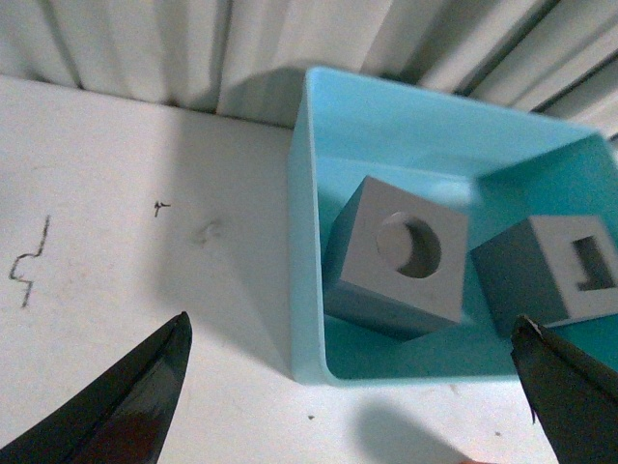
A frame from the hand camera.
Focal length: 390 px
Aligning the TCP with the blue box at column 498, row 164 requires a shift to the right.
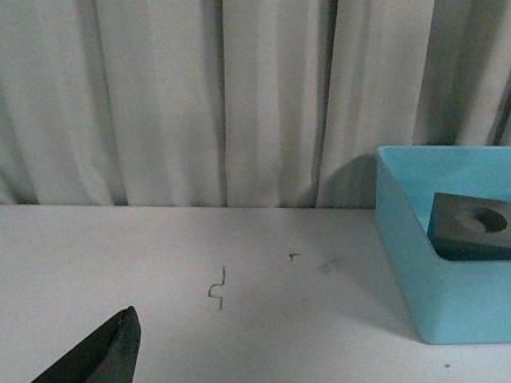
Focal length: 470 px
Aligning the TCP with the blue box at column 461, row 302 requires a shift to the right.
